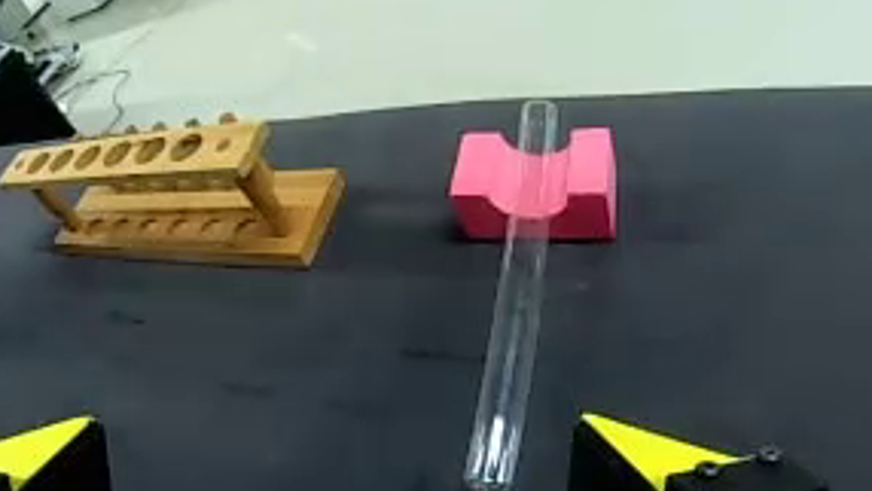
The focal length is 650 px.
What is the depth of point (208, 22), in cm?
272.5
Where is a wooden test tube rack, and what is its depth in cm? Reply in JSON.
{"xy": [147, 208], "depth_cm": 44.8}
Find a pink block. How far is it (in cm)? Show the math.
Pixel: (568, 190)
Endpoints: (452, 184), (614, 184)
Size in pixels = 614 - 452 = 162 px
Physical size ~ 8.0 cm
Distance from the camera = focal length * physical size / size in pixels = 650 * 8.0 / 162 = 32.1 cm
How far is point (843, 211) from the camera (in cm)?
25.6
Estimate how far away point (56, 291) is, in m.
0.45
